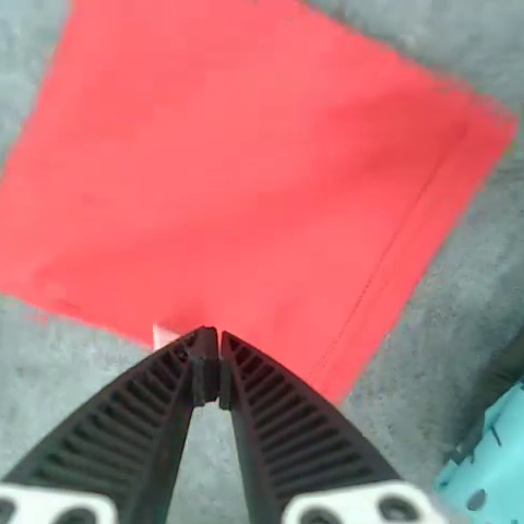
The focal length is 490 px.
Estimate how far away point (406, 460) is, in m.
0.262
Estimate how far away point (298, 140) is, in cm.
21.4
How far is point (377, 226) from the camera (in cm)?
22.5
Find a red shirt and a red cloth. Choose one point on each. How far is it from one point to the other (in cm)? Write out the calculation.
Red shirt: at (218, 174), depth ≈ 21.8 cm
Red cloth: at (328, 218), depth ≈ 22.4 cm
Difference in the image plane ≈ 5.3 cm
Depth difference = 22.4 - 21.8 = 0.6 cm
Distance = √(difference in the image plane² + depth difference²) = √(5.3² + 0.6²) = 5.3 cm
